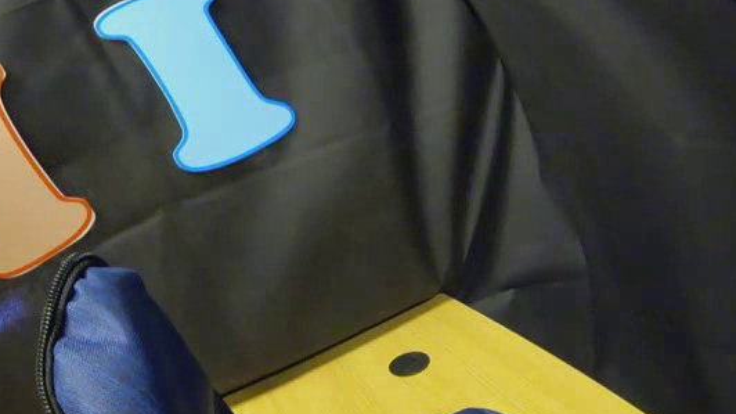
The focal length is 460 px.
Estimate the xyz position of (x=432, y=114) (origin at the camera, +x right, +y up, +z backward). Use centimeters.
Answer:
(10.0, 15.6, -63.8)

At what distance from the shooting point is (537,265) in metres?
0.702

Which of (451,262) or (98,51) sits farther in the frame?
(451,262)

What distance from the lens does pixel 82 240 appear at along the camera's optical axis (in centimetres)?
42.0

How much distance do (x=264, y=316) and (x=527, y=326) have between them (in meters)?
0.428

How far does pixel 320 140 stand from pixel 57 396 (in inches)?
19.45

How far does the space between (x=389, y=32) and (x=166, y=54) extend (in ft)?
1.034

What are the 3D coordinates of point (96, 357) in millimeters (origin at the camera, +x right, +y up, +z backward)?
(-70, -42, -91)

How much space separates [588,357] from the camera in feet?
2.178

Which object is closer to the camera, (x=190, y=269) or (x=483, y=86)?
(x=190, y=269)

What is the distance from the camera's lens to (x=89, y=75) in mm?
430

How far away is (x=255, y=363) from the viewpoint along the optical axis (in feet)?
1.772

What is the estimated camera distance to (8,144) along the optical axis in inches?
14.88

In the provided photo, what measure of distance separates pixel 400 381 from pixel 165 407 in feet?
1.546

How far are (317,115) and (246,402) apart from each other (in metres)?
0.444

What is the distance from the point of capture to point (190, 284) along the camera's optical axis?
0.485m

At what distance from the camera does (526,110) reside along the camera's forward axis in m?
0.679

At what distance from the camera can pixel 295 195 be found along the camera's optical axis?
542 millimetres

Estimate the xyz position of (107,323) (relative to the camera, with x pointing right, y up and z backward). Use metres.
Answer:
(-0.070, -0.034, -0.100)

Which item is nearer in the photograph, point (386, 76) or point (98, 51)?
point (98, 51)

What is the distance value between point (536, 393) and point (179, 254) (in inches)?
17.72
